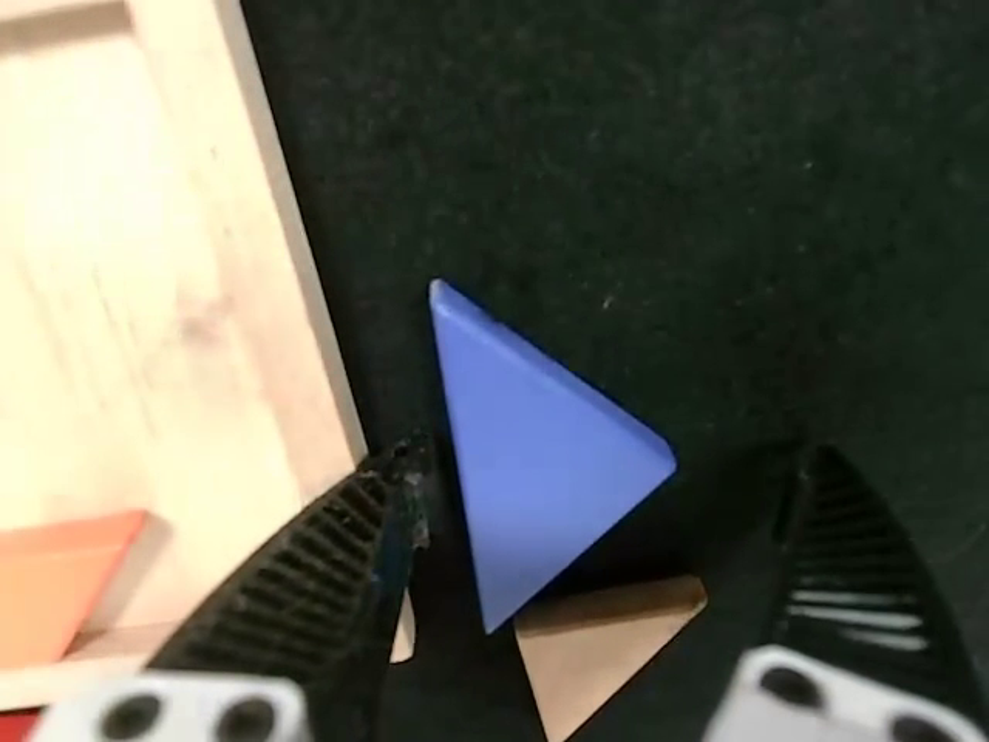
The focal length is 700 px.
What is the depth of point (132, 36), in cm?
9.0
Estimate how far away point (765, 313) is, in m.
0.115
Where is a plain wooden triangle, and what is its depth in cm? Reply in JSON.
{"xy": [594, 656], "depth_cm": 13.4}
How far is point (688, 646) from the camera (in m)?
0.149
